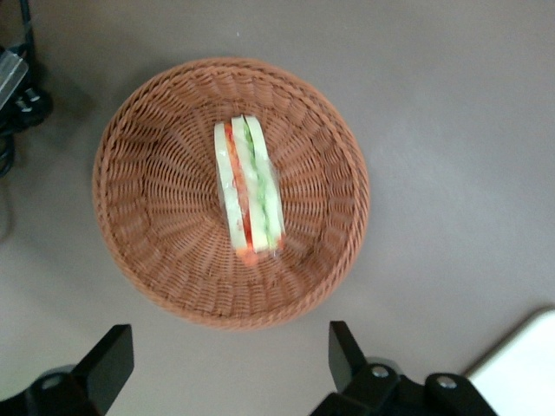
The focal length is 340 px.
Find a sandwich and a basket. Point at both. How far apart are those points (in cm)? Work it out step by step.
Sandwich: at (249, 195), depth ~ 29.6 cm
Basket: at (157, 199), depth ~ 39.4 cm
Gap in the image plane ~ 11.7 cm
Depth gap = 39.4 - 29.6 = 9.8 cm
Distance = sqrt(gap in the image plane**2 + depth gap**2) = sqrt(11.7**2 + 9.8**2) = 15.3 cm
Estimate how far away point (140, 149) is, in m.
0.371
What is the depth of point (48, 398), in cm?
9.4
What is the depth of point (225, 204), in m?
0.301
